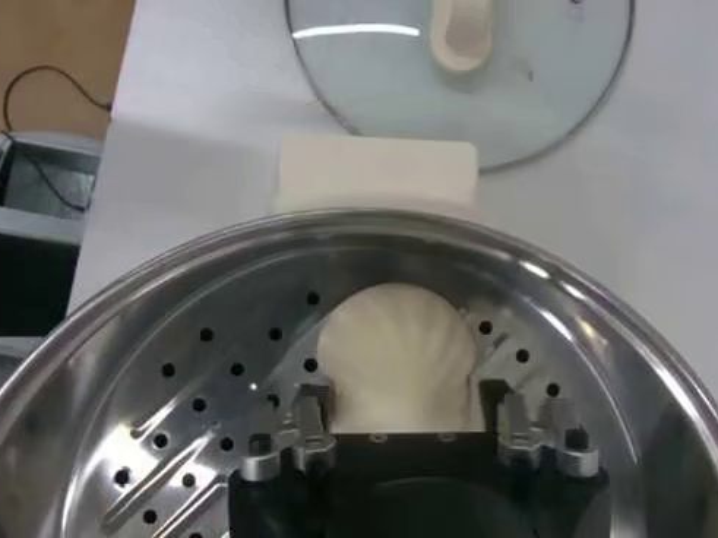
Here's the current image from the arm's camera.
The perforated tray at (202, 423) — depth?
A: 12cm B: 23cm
B

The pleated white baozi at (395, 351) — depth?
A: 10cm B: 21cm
B

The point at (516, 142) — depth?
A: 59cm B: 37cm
B

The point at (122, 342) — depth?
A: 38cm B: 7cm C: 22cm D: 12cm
C

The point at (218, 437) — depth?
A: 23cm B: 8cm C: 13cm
A

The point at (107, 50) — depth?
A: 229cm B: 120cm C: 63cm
B

